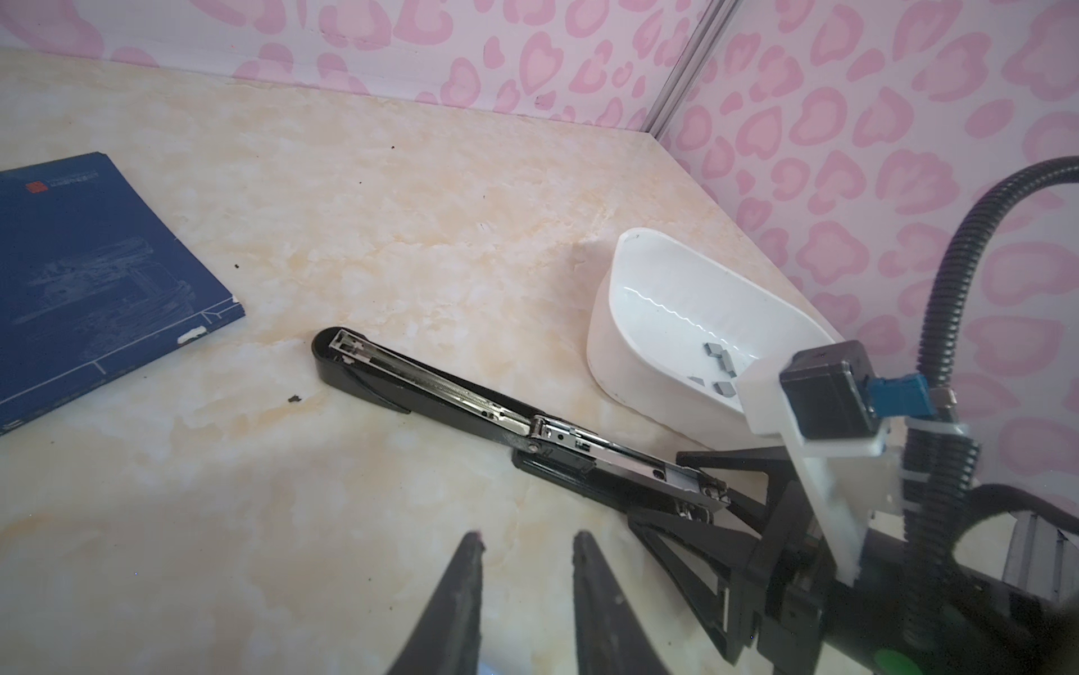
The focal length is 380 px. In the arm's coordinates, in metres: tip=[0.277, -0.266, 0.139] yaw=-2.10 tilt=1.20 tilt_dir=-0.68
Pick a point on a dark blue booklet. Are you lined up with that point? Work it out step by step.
Dark blue booklet: at (87, 280)
Spot straight below the gripper: (427, 618)
Error right in the picture ~ -0.210 m
Error up in the picture ~ 0.138 m
Picture right, in the arm's axes = (cos(yaw), sin(yaw)) = (cos(-2.10), sin(-2.10)) = (-0.505, -0.863)
Picture up, in the arm's axes = (-sin(yaw), cos(yaw)) = (0.863, -0.505)
Move = error right * picture right + error up * picture up = -0.210 * (-0.505, -0.863) + 0.138 * (0.863, -0.505) = (0.225, 0.112) m
Target = tip + move = (0.277, -0.266) + (0.225, 0.112) = (0.502, -0.154) m
Length of the move = sqrt(0.225**2 + 0.112**2) = 0.251 m
Lined up (within 0.02 m)? 0.251 >= 0.02, so no
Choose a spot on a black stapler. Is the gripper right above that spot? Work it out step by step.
Black stapler: at (467, 403)
Spot straight below the gripper: (427, 618)
Error right in the picture ~ 0.005 m
Error up in the picture ~ 0.103 m
Picture right, in the arm's axes = (cos(yaw), sin(yaw)) = (cos(-2.10), sin(-2.10)) = (-0.505, -0.863)
Picture up, in the arm's axes = (-sin(yaw), cos(yaw)) = (0.863, -0.505)
Move = error right * picture right + error up * picture up = 0.005 * (-0.505, -0.863) + 0.103 * (0.863, -0.505) = (0.086, -0.056) m
Target = tip + move = (0.277, -0.266) + (0.086, -0.056) = (0.363, -0.322) m
Length of the move = sqrt(0.086**2 + (-0.056)**2) = 0.103 m
Lined up (within 0.02 m)? 0.103 >= 0.02, so no
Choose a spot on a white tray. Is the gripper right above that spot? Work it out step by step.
White tray: at (619, 327)
Spot straight below the gripper: (427, 618)
Error right in the picture ~ 0.097 m
Error up in the picture ~ 0.152 m
Picture right, in the arm's axes = (cos(yaw), sin(yaw)) = (cos(-2.10), sin(-2.10)) = (-0.505, -0.863)
Picture up, in the arm's axes = (-sin(yaw), cos(yaw)) = (0.863, -0.505)
Move = error right * picture right + error up * picture up = 0.097 * (-0.505, -0.863) + 0.152 * (0.863, -0.505) = (0.082, -0.160) m
Target = tip + move = (0.277, -0.266) + (0.082, -0.160) = (0.359, -0.426) m
Length of the move = sqrt(0.082**2 + (-0.160)**2) = 0.180 m
Lined up (within 0.02 m)? 0.180 >= 0.02, so no
